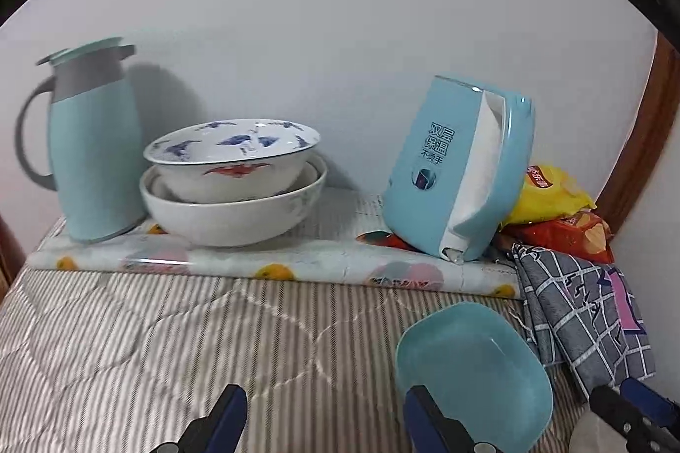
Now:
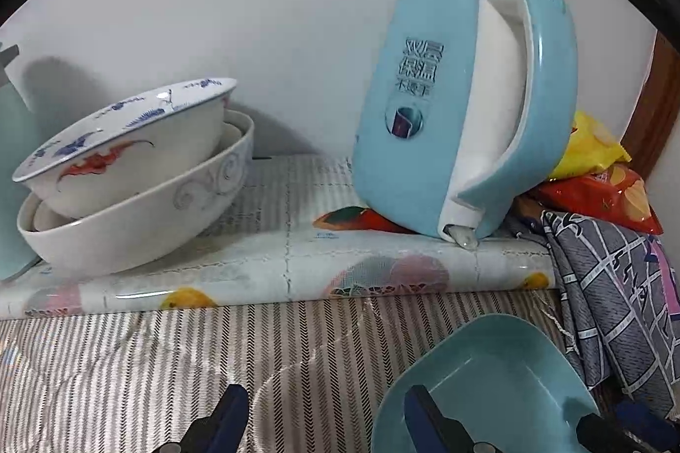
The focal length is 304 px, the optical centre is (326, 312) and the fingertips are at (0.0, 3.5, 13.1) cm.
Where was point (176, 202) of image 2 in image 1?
[286, 208]
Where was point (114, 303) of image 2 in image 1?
[217, 267]
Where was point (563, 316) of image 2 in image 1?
[524, 317]
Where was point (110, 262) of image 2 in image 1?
[221, 238]
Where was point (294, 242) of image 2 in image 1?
[347, 247]
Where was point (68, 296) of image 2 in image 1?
[174, 258]
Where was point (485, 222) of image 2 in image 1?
[471, 249]
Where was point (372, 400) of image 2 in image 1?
[392, 348]
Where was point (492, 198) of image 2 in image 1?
[473, 232]
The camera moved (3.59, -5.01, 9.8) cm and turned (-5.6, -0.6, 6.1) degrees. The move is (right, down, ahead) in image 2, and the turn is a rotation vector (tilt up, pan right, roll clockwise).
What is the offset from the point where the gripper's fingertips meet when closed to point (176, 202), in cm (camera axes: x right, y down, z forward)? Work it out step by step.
Same point in image 1: (286, 208)
Lens distortion: too large to triangulate
Depth by eye ~ 13.7 cm
Right of the camera ~ -7.8 cm
Down from the camera ~ -5.7 cm
Offset = (right, down, depth) - fingertips = (-7.8, -5.7, 13.7) - (0.0, 3.5, 13.1) = (-7.8, -9.2, 0.6) cm
Is that point where the fingertips would close? no
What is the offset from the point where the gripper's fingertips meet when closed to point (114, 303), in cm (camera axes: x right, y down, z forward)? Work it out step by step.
Same point in image 1: (217, 267)
Lens distortion: too large to triangulate
Depth by eye ~ 16.5 cm
Right of the camera ~ -14.0 cm
Down from the camera ~ -0.6 cm
Offset = (right, down, depth) - fingertips = (-14.0, -0.6, 16.5) - (0.0, 3.5, 13.1) = (-14.0, -4.1, 3.4) cm
Is that point where the fingertips would close? no
